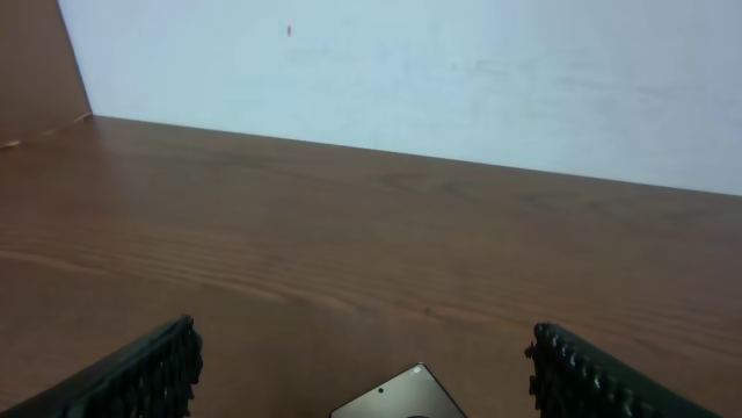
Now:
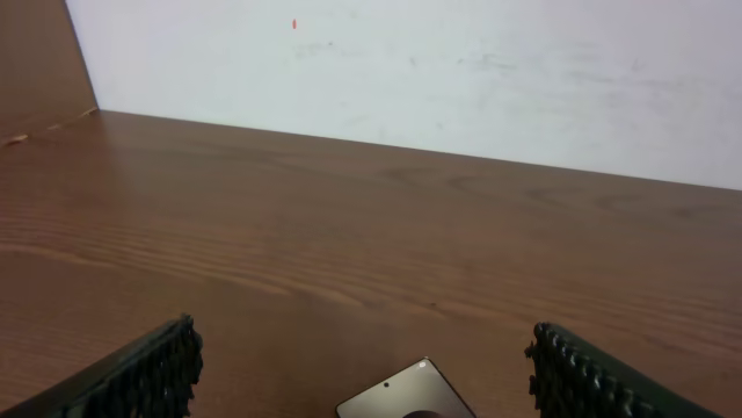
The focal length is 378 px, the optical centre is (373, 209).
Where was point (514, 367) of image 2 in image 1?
[506, 372]
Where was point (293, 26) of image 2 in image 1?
[289, 32]
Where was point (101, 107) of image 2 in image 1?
[95, 112]
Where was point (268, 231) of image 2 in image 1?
[263, 237]
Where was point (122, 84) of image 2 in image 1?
[117, 89]
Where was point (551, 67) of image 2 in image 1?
[544, 73]
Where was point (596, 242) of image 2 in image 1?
[589, 246]
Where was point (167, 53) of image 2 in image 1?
[162, 59]
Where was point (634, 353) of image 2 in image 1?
[627, 357]
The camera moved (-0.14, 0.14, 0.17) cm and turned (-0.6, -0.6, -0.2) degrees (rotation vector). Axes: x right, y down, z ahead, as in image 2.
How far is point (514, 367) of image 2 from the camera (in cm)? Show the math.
In image 1: (506, 372)
Lens distortion: small
Without the rotation = (506, 372) rotated by (0.6, 0.6, 0.2) degrees = (509, 368)
Shift in x = 509 - 514 = -5 px, too small to triangulate
Estimated depth ~ 28.2 cm
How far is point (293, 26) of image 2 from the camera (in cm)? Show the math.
In image 1: (289, 32)
Lens distortion: small
Without the rotation = (289, 32) rotated by (0.6, 0.6, 0.2) degrees = (293, 27)
Shift in y = 27 - 26 = 1 px, too small to triangulate
Estimated depth ~ 56.0 cm
